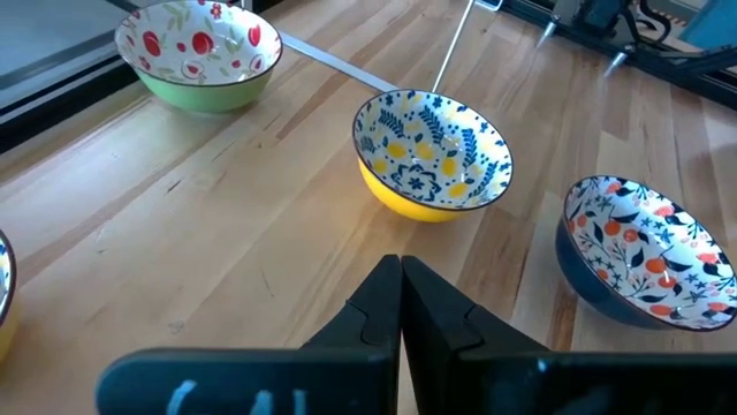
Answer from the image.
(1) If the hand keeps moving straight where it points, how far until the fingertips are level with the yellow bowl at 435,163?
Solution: 21.6 cm
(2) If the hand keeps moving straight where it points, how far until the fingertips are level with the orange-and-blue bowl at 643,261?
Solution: 16.5 cm
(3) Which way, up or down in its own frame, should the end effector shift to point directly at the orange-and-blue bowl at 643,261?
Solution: down
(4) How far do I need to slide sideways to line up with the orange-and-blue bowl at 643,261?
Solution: 20.4 cm right
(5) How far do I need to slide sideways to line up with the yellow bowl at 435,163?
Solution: 4.4 cm right
